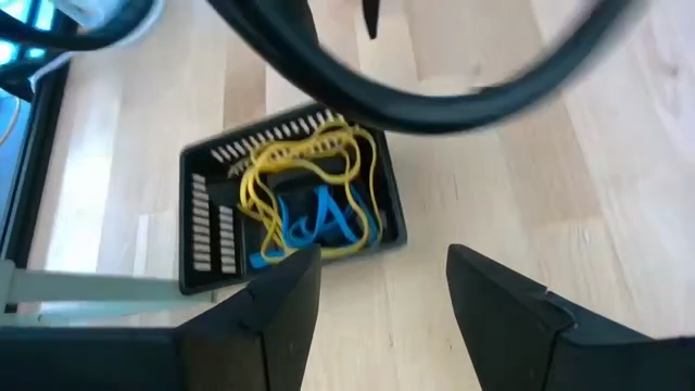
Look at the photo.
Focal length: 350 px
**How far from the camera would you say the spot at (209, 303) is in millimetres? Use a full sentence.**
The spot at (209, 303) appears at a camera distance of 286 millimetres.

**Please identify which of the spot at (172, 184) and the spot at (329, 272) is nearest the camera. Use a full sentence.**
The nearer to the camera, of the spot at (172, 184) and the spot at (329, 272), is the spot at (329, 272).

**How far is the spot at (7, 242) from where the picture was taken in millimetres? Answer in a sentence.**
The distance between the camera and the spot at (7, 242) comes out to 361 millimetres.

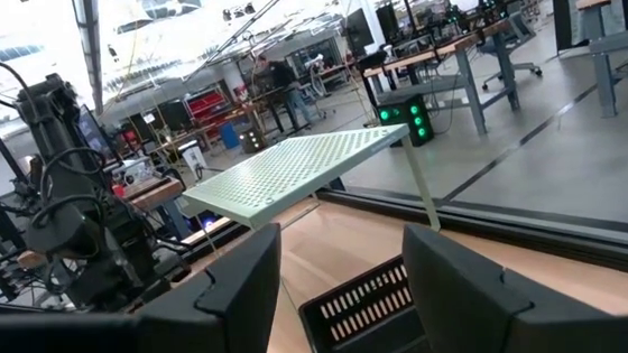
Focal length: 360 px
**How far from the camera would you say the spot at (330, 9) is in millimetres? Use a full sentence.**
The spot at (330, 9) appears at a camera distance of 4451 millimetres.

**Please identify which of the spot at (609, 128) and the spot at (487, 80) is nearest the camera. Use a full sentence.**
The nearer to the camera, of the spot at (609, 128) and the spot at (487, 80), is the spot at (609, 128).

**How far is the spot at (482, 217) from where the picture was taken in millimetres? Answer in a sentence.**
The distance between the camera and the spot at (482, 217) comes out to 449 millimetres.

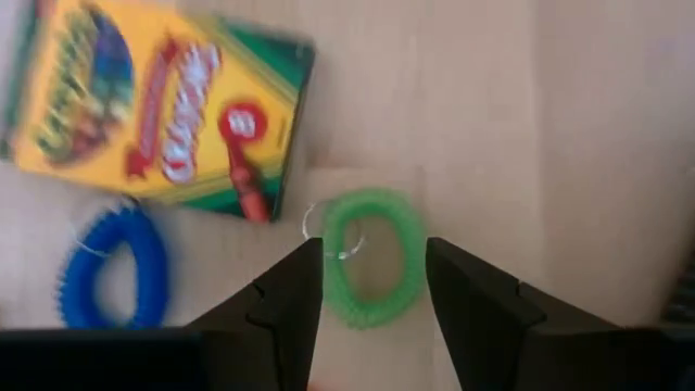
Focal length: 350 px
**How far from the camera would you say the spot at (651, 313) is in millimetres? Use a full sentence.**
The spot at (651, 313) appears at a camera distance of 141 millimetres.

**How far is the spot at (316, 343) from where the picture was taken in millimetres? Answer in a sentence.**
The distance between the camera and the spot at (316, 343) comes out to 141 millimetres.

